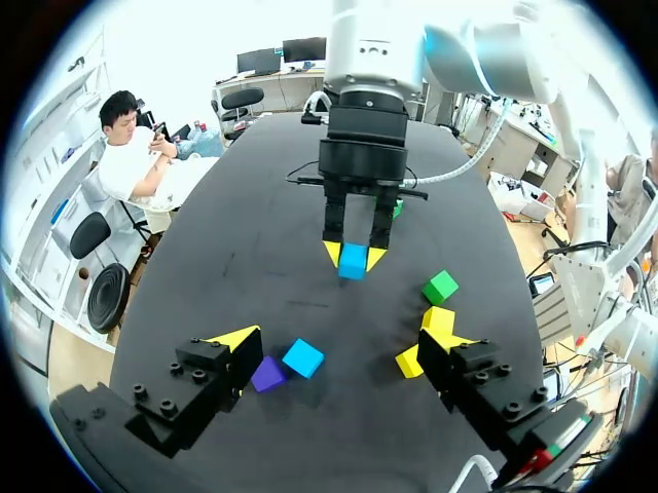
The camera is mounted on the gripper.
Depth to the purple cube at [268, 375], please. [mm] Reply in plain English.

The purple cube at [268, 375] sits 180 millimetres from the camera.

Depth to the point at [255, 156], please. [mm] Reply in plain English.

The point at [255, 156] sits 464 millimetres from the camera.

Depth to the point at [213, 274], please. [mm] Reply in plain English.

The point at [213, 274] sits 276 millimetres from the camera.

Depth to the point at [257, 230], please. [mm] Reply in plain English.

The point at [257, 230] sits 326 millimetres from the camera.

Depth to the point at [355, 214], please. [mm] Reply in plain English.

The point at [355, 214] sits 349 millimetres from the camera.

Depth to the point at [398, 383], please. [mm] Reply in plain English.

The point at [398, 383] sits 202 millimetres from the camera.

